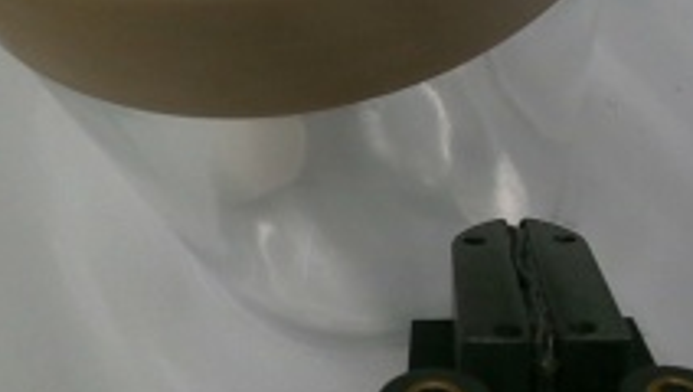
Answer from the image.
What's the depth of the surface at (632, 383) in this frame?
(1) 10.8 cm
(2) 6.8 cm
(2) 6.8 cm
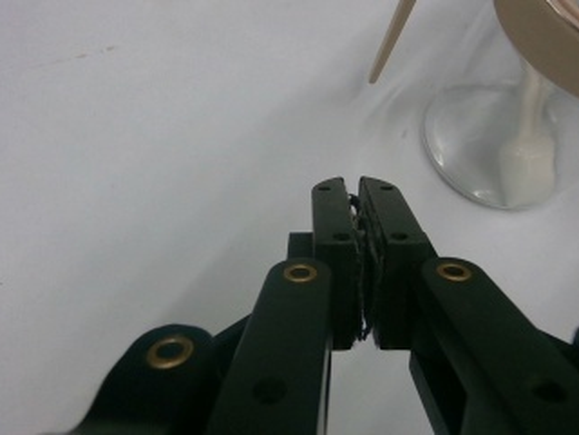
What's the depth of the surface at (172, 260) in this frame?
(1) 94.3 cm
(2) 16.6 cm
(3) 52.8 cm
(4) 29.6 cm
(2) 16.6 cm
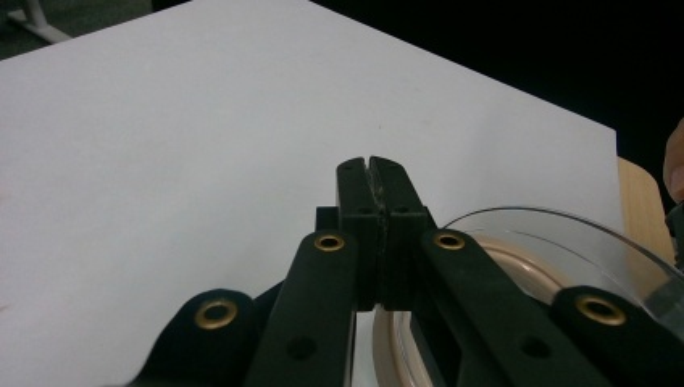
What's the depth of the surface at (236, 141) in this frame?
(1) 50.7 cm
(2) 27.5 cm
(2) 27.5 cm
